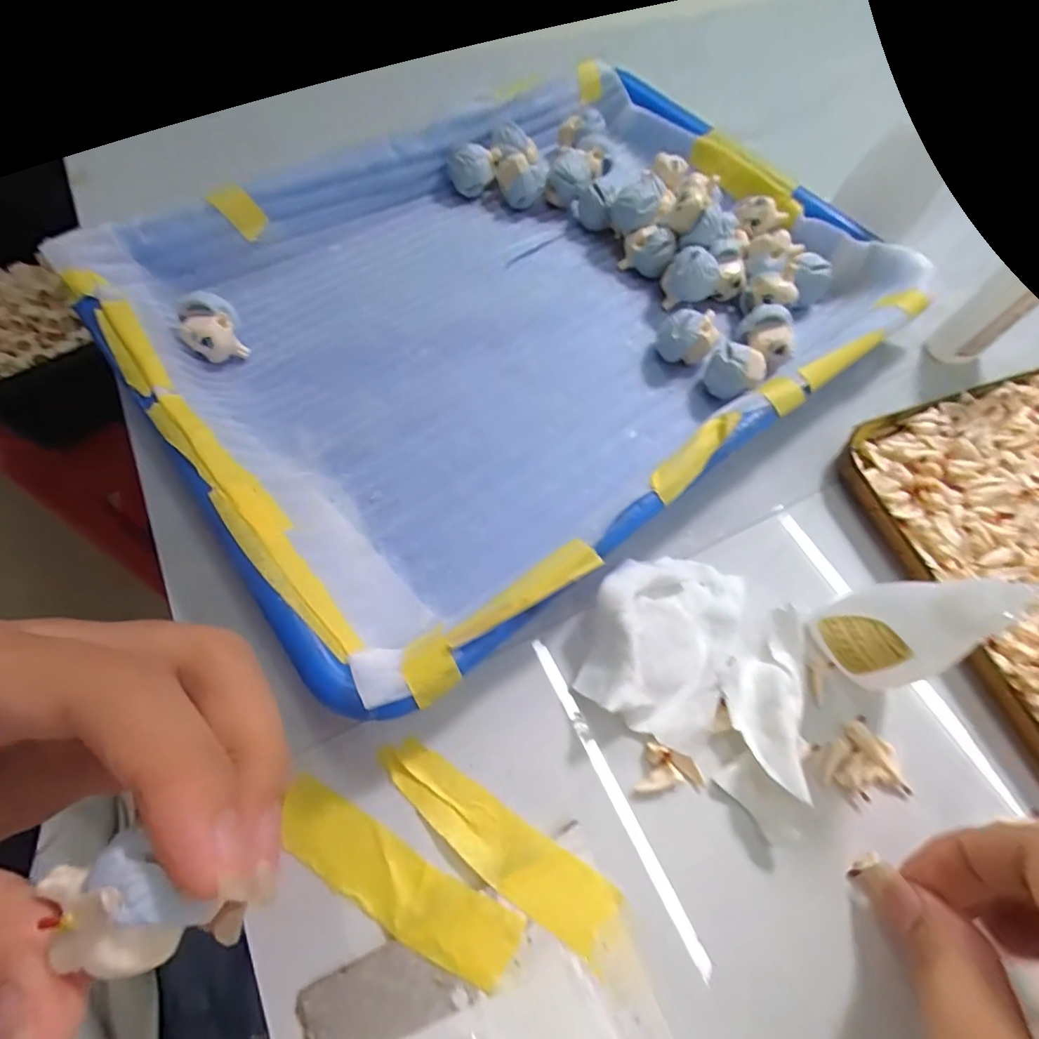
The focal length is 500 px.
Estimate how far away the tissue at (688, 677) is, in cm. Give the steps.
Edges: (587, 638), (814, 816)
True span ≈ 10.1 cm
Span in pixels = √((814 − 587)² + (816 − 638)²) = 288 px
Depth = focal length × true span / span in pixels = 500 × 10.1 / 288 = 17.5 cm
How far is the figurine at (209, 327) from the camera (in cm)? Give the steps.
Edges: (213, 294), (214, 364)
True span ≈ 3.1 cm
Span in pixels = √((214 − 213)² + (364 − 294)²) = 70 px
Depth = focal length × true span / span in pixels = 500 × 3.1 / 70 = 22.1 cm
